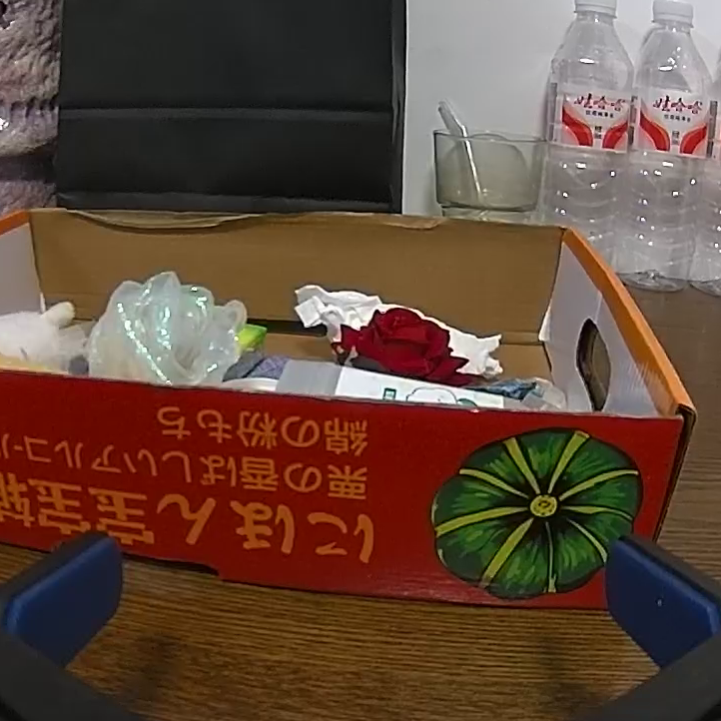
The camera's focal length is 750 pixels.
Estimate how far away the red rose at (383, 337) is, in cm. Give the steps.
True size ~ 5.0 cm
Edges: (342, 329), (450, 352)
Apparent size = sqrt((450 - 342)**2 + (352 - 329)**2) = 110 px
Distance = focal length * true size / apparent size = 750 * 5.0 / 110 = 34.1 cm
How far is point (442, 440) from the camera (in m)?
0.197
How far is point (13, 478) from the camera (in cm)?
22.1
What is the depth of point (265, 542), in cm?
21.9
